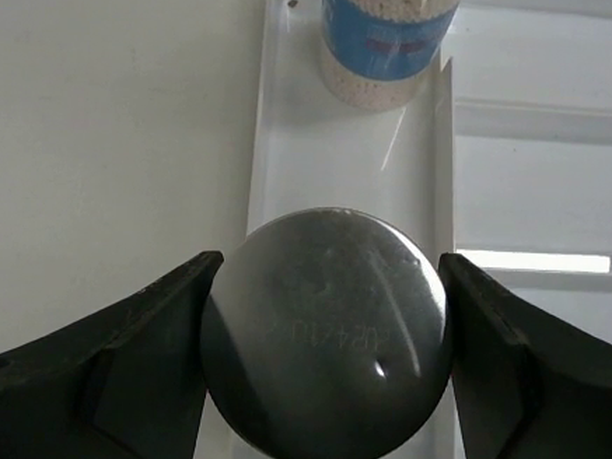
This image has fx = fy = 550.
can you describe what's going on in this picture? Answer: two dark gripper fingers are on either side of a round, shiny grey object seen end-on. behind it is a clear container with a blue label and pale grainy contents, sitting in a white tray. there are more white compartments on the right and a plain pale surface on the left.
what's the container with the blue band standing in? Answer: a white tray
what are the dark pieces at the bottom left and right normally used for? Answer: they're used to grip and hold things.
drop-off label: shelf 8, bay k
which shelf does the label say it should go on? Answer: shelf 8
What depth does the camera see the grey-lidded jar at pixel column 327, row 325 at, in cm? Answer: about 11.1 centimeters
